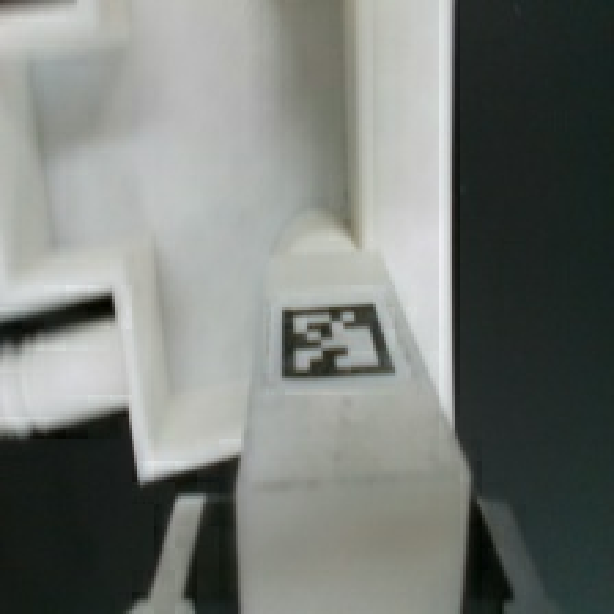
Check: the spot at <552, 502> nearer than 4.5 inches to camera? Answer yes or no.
No
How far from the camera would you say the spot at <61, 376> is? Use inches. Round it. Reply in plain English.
Roughly 5 inches.
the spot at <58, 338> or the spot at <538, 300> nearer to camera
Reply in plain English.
The spot at <58, 338> is nearer the lens.
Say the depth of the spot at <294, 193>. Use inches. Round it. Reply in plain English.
Maybe 5 inches.
